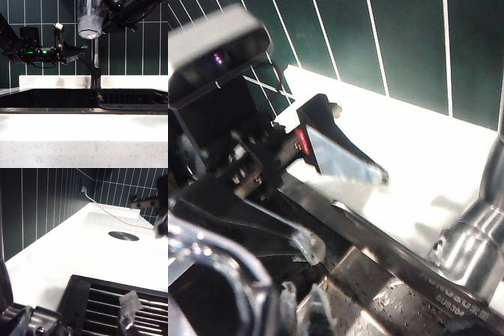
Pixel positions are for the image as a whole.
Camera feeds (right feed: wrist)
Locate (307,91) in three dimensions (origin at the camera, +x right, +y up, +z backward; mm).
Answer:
(-40, 110, -489)

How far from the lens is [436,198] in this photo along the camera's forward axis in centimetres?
34.4

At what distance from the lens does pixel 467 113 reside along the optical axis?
1.019 ft

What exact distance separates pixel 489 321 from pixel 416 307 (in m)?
0.07

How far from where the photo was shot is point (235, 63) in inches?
7.73

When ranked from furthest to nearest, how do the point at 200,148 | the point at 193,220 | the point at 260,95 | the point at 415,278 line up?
1. the point at 260,95
2. the point at 415,278
3. the point at 200,148
4. the point at 193,220

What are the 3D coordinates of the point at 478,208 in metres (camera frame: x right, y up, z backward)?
(0.092, -0.026, -0.221)

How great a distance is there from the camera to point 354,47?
1.183 feet

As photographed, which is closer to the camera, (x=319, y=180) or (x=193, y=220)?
(x=193, y=220)

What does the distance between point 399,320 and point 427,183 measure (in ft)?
0.53

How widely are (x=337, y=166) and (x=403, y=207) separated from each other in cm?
14.0

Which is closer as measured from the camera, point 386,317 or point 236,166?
point 236,166

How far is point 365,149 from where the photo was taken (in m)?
0.42

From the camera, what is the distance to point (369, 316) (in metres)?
0.47

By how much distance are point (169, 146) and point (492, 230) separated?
238 millimetres

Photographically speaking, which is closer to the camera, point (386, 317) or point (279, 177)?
point (279, 177)

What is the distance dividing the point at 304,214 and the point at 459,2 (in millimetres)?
256

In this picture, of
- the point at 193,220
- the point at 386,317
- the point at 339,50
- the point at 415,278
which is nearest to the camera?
the point at 193,220

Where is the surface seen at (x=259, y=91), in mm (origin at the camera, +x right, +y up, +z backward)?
(-145, 145, -646)

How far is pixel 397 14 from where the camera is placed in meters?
0.29

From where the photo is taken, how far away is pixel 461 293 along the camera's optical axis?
0.677 ft

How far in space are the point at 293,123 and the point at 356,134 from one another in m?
0.21

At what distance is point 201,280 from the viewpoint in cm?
38.7
